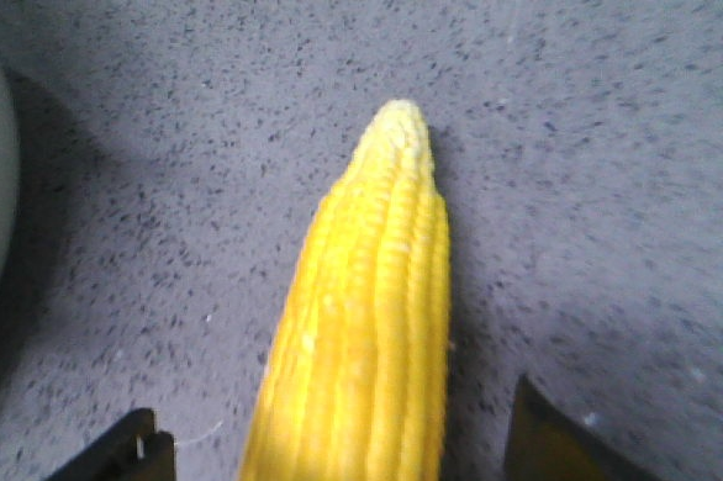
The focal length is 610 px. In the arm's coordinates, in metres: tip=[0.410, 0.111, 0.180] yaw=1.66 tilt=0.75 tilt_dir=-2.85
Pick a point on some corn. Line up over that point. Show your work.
Corn: at (360, 370)
Spot straight below the gripper: (359, 459)
Offset right in the image ≈ 0.002 m
Offset up in the image ≈ 0.020 m
Image right, in the arm's axes = (cos(yaw), sin(yaw)) = (cos(1.66), sin(1.66)) = (-0.089, 0.996)
Image up, in the arm's axes = (-sin(yaw), cos(yaw)) = (-0.996, -0.089)
Move = offset right × image right + offset up × image up = 0.002 × (-0.089, 0.996) + 0.020 × (-0.996, -0.089) = (-0.020, 0.000) m
New position = tip + move = (0.410, 0.111) + (-0.020, 0.000) = (0.390, 0.111) m
Distance to move = √((-0.020)² + 0.000²) = 0.02000 m
Lined up already (within 0.02 m)? 0.02000 ≥ 0.02, so no
